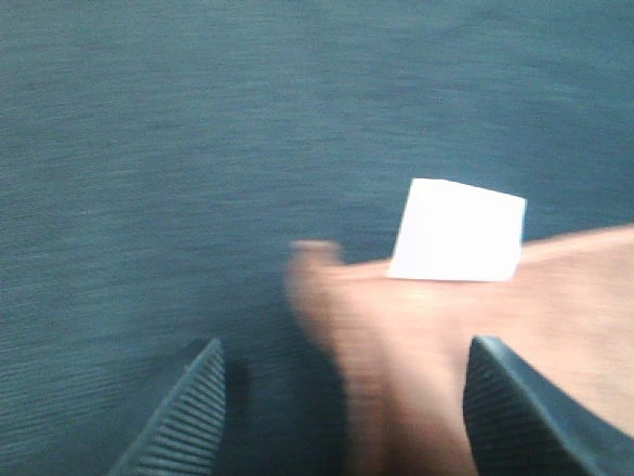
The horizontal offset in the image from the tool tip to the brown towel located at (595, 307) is 8 centimetres to the right.
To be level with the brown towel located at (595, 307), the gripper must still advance 4 centimetres.
